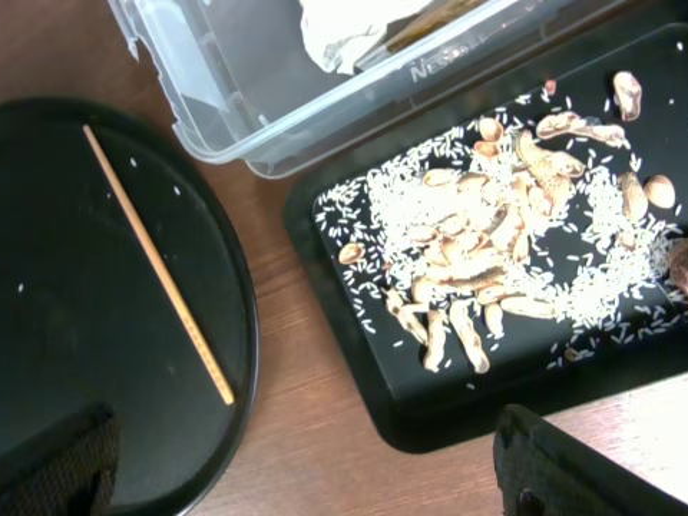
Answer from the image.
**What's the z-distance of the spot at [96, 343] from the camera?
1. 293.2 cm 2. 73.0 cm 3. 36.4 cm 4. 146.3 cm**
3

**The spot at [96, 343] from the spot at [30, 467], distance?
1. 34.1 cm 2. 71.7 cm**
1

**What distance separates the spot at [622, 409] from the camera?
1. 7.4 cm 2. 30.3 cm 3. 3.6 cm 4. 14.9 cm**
2

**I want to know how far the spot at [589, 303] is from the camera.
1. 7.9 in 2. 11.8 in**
2

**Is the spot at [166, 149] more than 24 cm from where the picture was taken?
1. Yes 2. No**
1

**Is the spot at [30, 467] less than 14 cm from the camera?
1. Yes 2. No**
1

